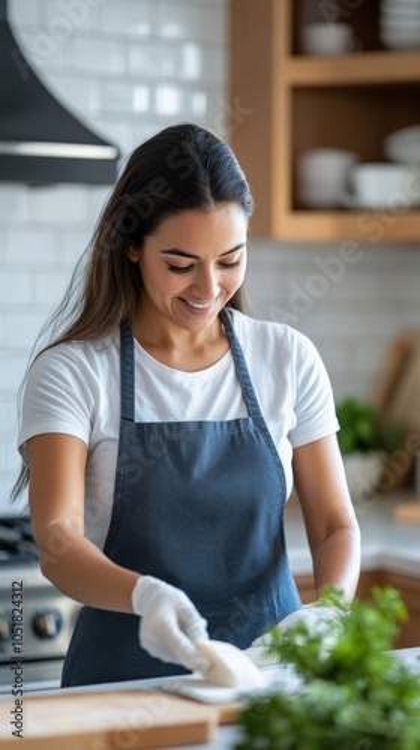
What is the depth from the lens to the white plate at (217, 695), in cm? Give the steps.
Edges: (165, 691), (297, 675)
Actual size parallel to the image plane ≈ 18.2 cm
Size in pixels = √((297 − 165)² + (691 − 675)²) = 133 px
Focal length ≈ 1390 px
Distance = focal length × actual size / size in pixels = 1390 × 18.2 / 133 = 190.2 cm
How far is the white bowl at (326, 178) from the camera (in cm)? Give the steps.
Edges: (295, 164), (356, 164)
Actual size parallel to the image plane ≈ 16.8 cm
Size in pixels = 356 − 295 = 61 px
Distance = focal length × actual size / size in pixels = 1390 × 16.8 / 61 = 382.8 cm
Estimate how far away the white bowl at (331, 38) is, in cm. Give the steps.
Edges: (301, 40), (354, 37)
Actual size parallel to the image plane ≈ 14.5 cm
Size in pixels = √((354 − 301)² + (40 − 37)²) = 53 px
Distance = focal length × actual size / size in pixels = 1390 × 14.5 / 53 = 380.3 cm
